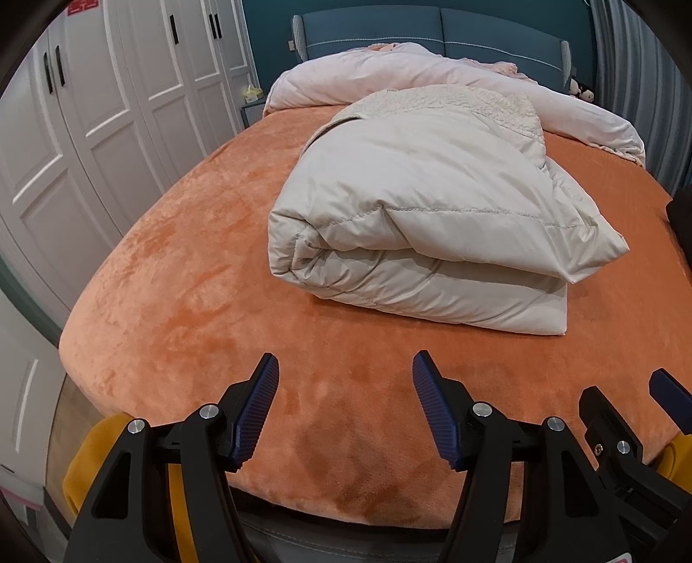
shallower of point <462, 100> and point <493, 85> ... Point <462, 100>
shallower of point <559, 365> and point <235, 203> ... Point <559, 365>
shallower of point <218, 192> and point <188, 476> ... Point <188, 476>
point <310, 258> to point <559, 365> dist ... 8.1 inches
